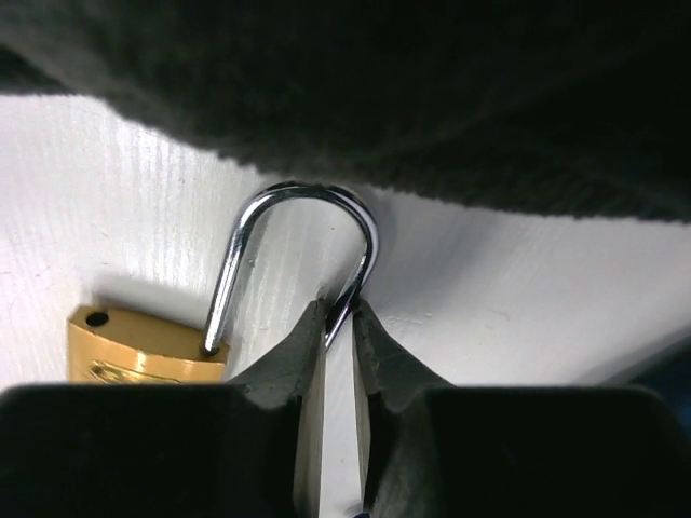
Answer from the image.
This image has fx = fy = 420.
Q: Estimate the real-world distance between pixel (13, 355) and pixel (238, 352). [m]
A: Just about 0.101 m.
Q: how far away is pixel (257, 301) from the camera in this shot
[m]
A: 0.151 m or so.
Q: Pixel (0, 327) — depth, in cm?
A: Close to 16.9 cm.
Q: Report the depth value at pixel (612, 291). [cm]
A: 13.9 cm, roughly.
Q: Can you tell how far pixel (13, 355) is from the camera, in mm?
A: I'd estimate 180 mm.
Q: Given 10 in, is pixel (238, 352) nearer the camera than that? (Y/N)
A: Y.
